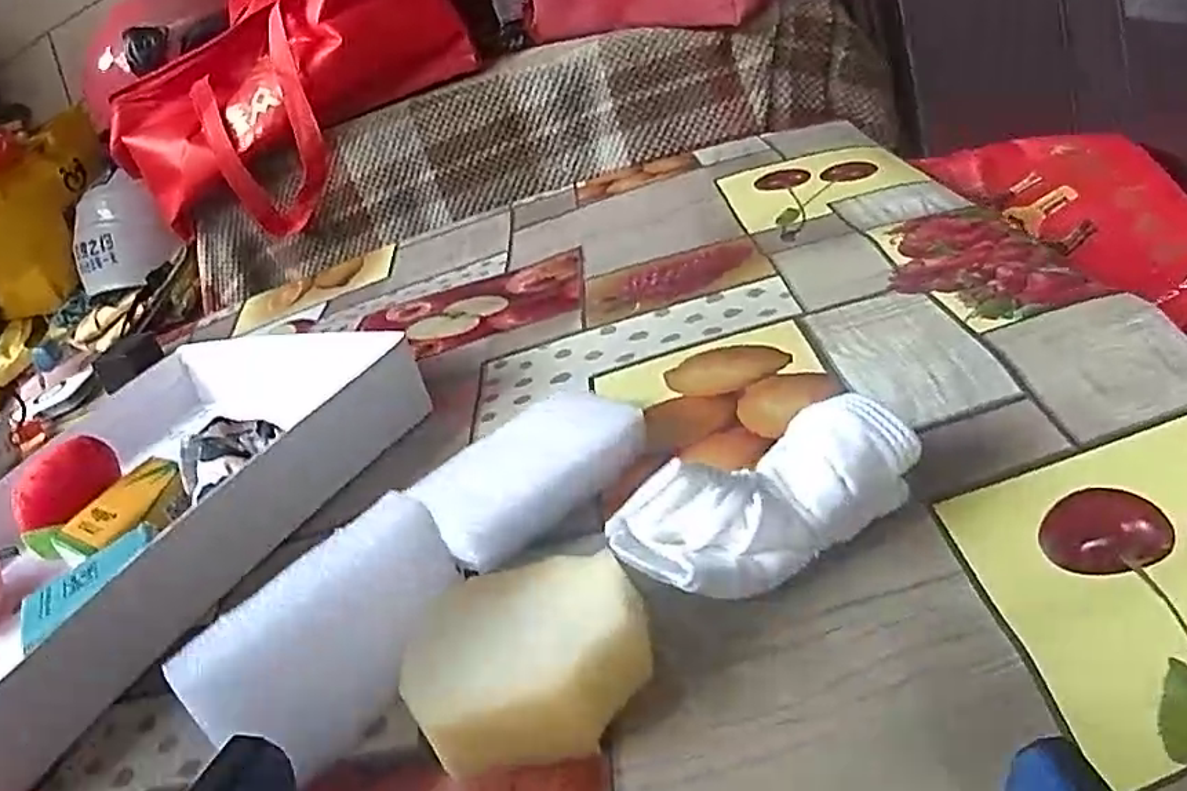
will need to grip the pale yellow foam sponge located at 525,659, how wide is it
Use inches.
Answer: 2.6 in
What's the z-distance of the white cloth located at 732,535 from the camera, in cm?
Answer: 22.3 cm
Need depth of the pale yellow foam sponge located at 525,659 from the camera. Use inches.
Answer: 8.1 in
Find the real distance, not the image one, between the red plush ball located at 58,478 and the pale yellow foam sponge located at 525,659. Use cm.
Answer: 30.5 cm
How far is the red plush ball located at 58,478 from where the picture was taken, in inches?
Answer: 13.8 in
